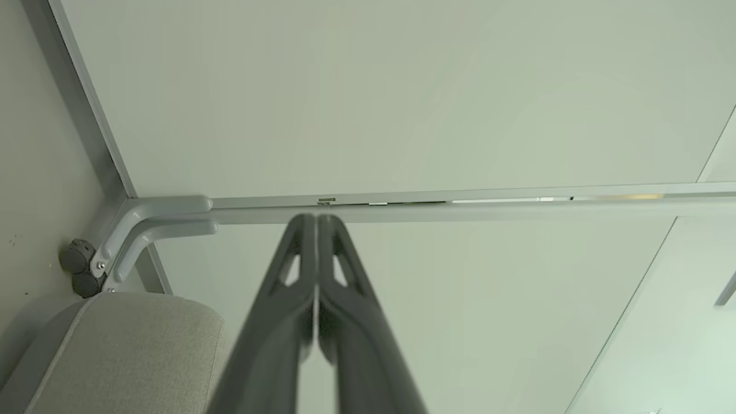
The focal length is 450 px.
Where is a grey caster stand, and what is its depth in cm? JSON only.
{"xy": [100, 265], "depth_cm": 84.4}
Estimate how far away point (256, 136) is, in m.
0.854
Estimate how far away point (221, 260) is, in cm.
105.8
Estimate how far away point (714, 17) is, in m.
0.673
